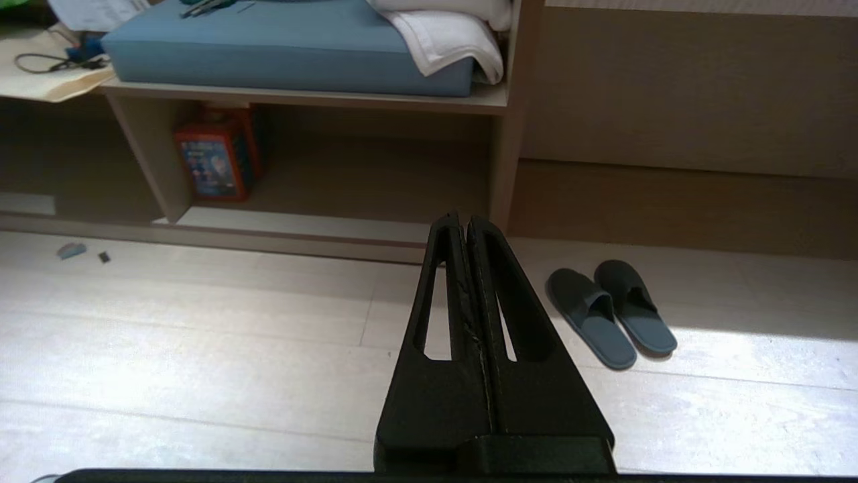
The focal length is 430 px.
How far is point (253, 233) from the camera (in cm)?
106.6
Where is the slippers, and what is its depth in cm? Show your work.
Pixel: (609, 312)
Endpoints: (556, 270), (634, 362)
Size in the image = √((634 - 556)² + (362 - 270)²) = 121 px
Actual size ≈ 26.1 cm
Distance = focal length · actual size / size in the image = 430 · 26.1 / 121 = 92.8 cm
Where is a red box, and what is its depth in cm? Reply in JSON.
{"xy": [214, 162], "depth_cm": 106.6}
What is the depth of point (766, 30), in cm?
111.5
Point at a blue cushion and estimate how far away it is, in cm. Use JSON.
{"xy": [288, 47], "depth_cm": 79.1}
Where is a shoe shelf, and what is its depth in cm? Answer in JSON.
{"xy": [375, 228], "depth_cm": 107.1}
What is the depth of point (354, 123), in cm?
136.8
